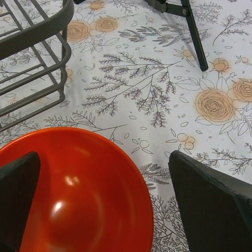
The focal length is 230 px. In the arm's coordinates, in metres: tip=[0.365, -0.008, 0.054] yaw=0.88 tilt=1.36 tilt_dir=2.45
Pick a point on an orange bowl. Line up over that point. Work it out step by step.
Orange bowl: at (90, 194)
Going straight down, the gripper lands at: (103, 156)
Error right in the picture: about -0.010 m
Error up in the picture: about -0.018 m
Picture right, in the arm's axes = (cos(yaw), sin(yaw)) = (cos(0.88), sin(0.88)) = (0.637, 0.771)
Picture up, in the arm's axes = (-sin(yaw), cos(yaw)) = (-0.771, 0.637)
Move = error right * picture right + error up * picture up = -0.010 * (0.637, 0.771) + (-0.018) * (-0.771, 0.637) = (0.008, -0.019) m
Target = tip + move = (0.365, -0.008) + (0.008, -0.019) = (0.373, -0.027) m
Distance to move = sqrt(0.008^2 + (-0.019)^2) = 0.021 m
Lined up already (within 0.02 m)? 0.021 >= 0.02, so no
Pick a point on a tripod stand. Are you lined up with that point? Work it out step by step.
Tripod stand: at (193, 36)
Going straight down, the gripper lands at: (103, 156)
Error right in the picture: about 0.095 m
Error up in the picture: about 0.146 m
Picture right, in the arm's axes = (cos(yaw), sin(yaw)) = (cos(0.88), sin(0.88)) = (0.637, 0.771)
Picture up, in the arm's axes = (-sin(yaw), cos(yaw)) = (-0.771, 0.637)
Move = error right * picture right + error up * picture up = 0.095 * (0.637, 0.771) + 0.146 * (-0.771, 0.637) = (-0.052, 0.166) m
Target = tip + move = (0.365, -0.008) + (-0.052, 0.166) = (0.313, 0.158) m
Distance to move = sqrt((-0.052)^2 + 0.166^2) = 0.174 m
Lined up (within 0.02 m)? 0.174 >= 0.02, so no
